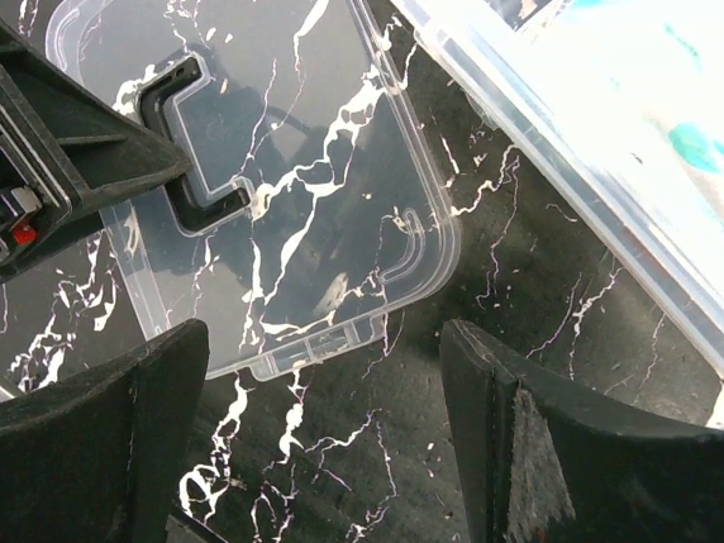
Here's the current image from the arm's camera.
Depth to the spot at (386, 293), please.
a. 51 mm b. 24 mm c. 232 mm d. 109 mm
c. 232 mm
If you measured straight from the spot at (386, 293) to the spot at (119, 37) with a ruler, what would you get?
a. 210 mm b. 305 mm
a. 210 mm
How much distance separates the camera from the spot at (176, 132)?
a. 267 mm b. 419 mm c. 656 mm d. 170 mm
a. 267 mm
does the spot at (381, 500) sit further than 500 mm away from the lens
a. Yes b. No
b. No
